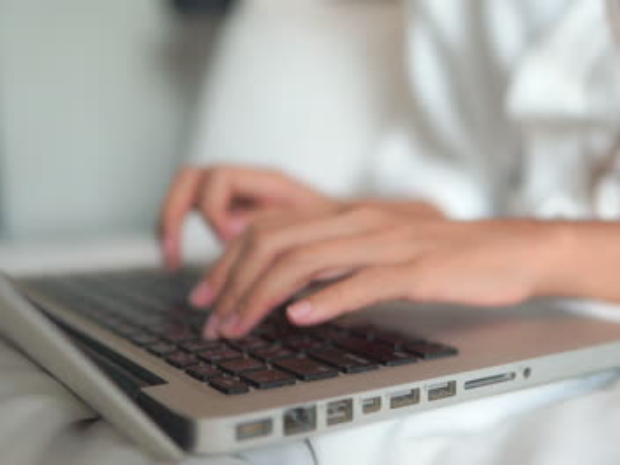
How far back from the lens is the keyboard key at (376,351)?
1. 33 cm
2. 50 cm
2. 50 cm
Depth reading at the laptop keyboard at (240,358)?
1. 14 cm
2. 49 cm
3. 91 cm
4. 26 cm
2. 49 cm
